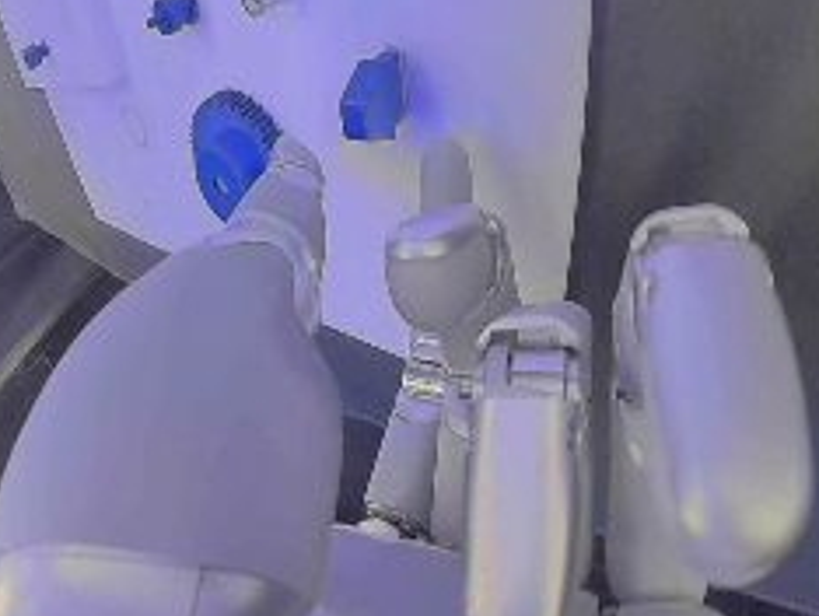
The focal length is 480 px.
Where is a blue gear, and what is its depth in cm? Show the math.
Location: (236, 138)
Edges: (197, 182), (257, 104)
Apparent size = sqrt((257 - 197)**2 + (182 - 104)**2) = 98 px
Physical size ~ 4.2 cm
Distance from the camera = focal length * physical size / apparent size = 480 * 4.2 / 98 = 20.6 cm
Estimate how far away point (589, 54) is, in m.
0.109
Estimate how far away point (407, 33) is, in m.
0.138
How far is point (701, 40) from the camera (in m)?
0.093
